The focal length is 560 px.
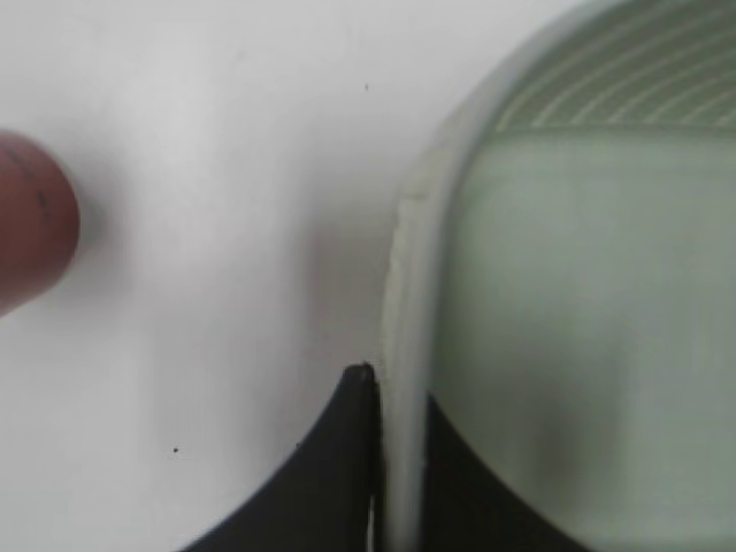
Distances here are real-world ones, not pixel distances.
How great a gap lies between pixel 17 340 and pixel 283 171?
105 millimetres

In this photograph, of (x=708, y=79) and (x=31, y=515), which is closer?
(x=708, y=79)

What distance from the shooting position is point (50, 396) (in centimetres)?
19.4

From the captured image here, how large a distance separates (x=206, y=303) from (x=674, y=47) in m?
0.17

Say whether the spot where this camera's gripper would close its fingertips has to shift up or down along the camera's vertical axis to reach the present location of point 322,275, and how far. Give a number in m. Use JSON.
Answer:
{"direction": "up", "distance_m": 0.027}

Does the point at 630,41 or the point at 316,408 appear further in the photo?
the point at 316,408

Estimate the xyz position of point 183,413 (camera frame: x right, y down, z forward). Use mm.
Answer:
(-66, 54, 199)

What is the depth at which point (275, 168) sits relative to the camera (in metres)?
0.19

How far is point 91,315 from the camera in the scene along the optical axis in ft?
0.63

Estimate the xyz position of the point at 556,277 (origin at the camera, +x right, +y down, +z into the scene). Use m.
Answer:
(0.060, 0.006, 0.183)

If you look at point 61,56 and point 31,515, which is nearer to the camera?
point 61,56

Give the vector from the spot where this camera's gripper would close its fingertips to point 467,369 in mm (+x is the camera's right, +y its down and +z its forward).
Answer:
(29, 3, 64)

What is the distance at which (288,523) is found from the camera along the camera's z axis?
0.217 ft

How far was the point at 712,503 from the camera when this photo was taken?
19.8 cm

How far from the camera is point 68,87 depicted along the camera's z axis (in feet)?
0.59

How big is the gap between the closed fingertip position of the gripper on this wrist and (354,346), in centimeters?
8.1

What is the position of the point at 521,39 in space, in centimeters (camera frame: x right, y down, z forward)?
(5.0, -7.3, 18.8)

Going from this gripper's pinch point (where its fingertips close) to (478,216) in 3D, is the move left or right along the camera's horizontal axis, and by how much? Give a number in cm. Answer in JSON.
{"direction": "right", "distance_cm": 3.2}

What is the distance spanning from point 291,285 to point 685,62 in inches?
5.55

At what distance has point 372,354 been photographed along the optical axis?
0.20 metres

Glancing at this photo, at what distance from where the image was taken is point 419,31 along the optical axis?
0.611ft

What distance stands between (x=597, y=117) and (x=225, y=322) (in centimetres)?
13.9

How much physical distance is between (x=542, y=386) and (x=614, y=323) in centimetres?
3.1

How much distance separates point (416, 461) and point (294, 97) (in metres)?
0.14

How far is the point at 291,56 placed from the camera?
184 millimetres
